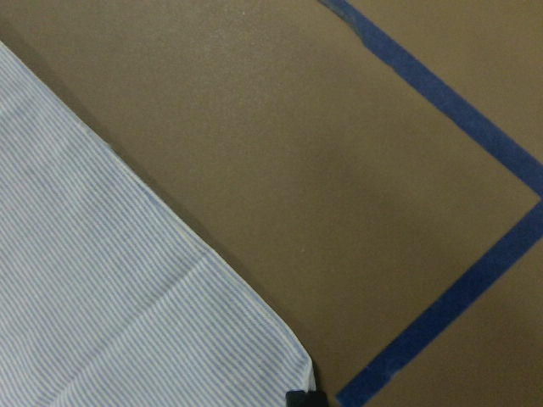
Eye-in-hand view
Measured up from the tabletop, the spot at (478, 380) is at 0.0 cm.
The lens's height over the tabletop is 16.5 cm.
